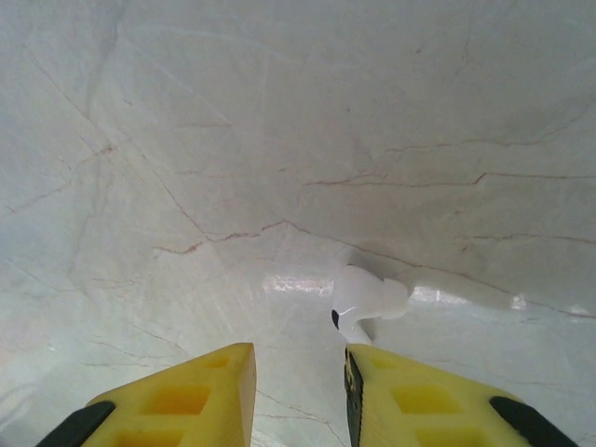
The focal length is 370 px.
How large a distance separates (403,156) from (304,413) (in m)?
0.11

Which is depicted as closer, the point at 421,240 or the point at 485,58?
the point at 485,58

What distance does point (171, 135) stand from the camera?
0.440ft

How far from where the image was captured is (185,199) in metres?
0.14

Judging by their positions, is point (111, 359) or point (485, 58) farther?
point (111, 359)

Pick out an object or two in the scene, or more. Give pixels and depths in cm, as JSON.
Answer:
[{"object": "desk", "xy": [186, 140], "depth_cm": 13.2}, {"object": "white earbud", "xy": [366, 300], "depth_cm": 10.5}]

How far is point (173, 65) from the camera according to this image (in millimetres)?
124

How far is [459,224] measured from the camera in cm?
10.0

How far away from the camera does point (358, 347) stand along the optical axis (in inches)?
3.32

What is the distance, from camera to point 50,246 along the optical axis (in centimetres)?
19.5

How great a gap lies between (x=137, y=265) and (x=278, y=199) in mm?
85

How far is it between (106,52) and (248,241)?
88mm

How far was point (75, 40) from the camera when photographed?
0.14 meters

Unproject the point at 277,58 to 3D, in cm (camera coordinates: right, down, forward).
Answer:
(-0.5, -4.9, 10.7)

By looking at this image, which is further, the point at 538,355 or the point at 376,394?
the point at 538,355

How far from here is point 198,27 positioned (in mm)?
115

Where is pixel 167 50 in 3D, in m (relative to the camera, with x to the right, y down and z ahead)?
(-0.043, -0.059, 0.123)

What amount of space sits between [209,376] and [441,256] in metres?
0.07
